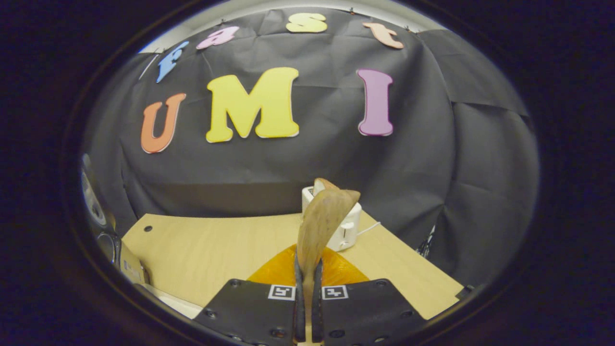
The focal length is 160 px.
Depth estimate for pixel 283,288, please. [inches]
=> 2.7
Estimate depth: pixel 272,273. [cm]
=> 9.0
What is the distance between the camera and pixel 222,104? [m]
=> 0.460
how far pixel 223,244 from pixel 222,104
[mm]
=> 573
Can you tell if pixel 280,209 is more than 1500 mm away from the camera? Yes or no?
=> no
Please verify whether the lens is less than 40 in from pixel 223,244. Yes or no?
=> yes
